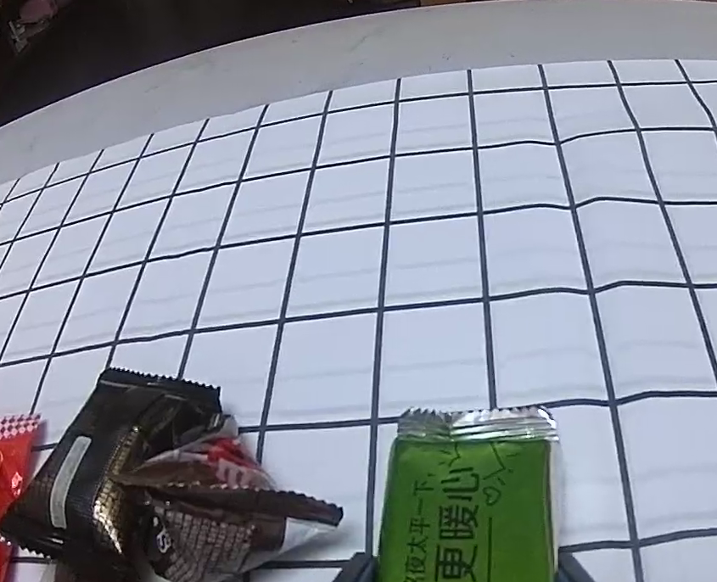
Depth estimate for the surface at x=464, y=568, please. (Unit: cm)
12 cm
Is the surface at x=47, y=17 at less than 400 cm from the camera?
Yes
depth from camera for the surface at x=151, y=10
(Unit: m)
2.98 m
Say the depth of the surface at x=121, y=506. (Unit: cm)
16 cm
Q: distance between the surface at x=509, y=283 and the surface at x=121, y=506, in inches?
6 in
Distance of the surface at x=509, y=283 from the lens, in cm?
22 cm
